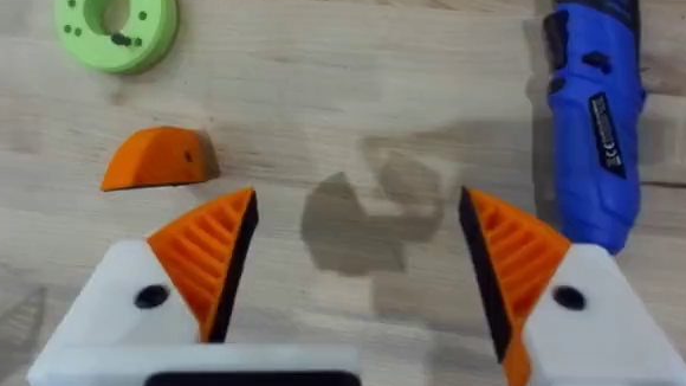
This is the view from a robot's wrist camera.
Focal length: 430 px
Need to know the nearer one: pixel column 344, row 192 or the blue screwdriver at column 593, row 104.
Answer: the blue screwdriver at column 593, row 104
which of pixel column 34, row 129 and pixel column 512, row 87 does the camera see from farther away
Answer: pixel column 34, row 129
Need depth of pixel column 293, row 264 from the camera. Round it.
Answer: 33 centimetres
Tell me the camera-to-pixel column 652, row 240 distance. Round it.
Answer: 29 centimetres
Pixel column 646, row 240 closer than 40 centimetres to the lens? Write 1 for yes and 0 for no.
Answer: 1
